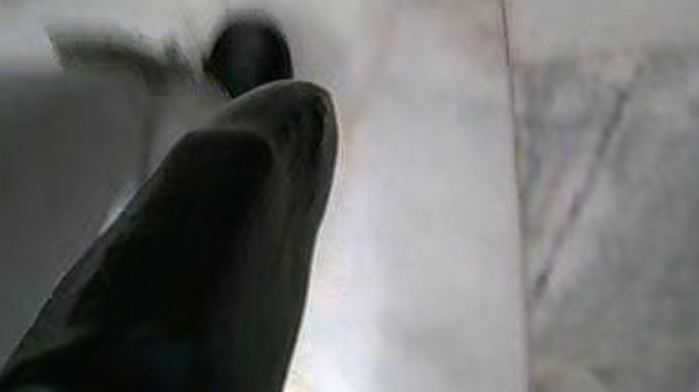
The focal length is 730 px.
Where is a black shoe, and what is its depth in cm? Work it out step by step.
Pixel: (250, 58)
Edge pixels: (204, 68), (286, 40)
Size in pixels = sqrt((286 - 204)**2 + (68 - 40)**2) = 87 px
True size ~ 7.4 cm
Distance from the camera = focal length * true size / size in pixels = 730 * 7.4 / 87 = 62.1 cm
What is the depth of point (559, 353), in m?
0.693
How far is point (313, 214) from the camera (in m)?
0.088
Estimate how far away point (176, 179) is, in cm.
7.0
